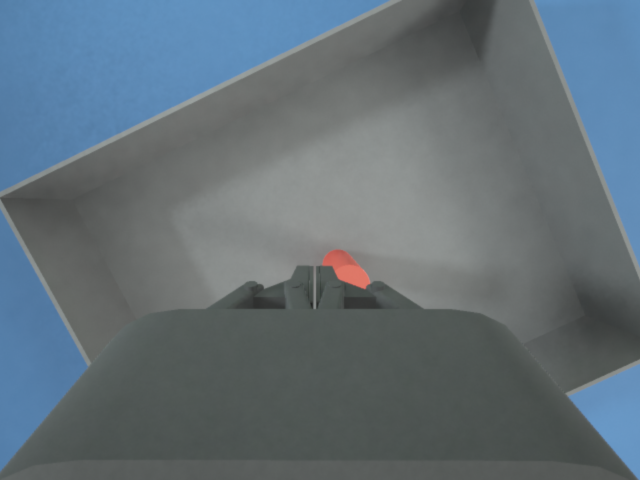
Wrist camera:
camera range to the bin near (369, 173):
261mm
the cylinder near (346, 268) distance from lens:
195mm
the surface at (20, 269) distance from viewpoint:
261mm
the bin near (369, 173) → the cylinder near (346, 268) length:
92mm
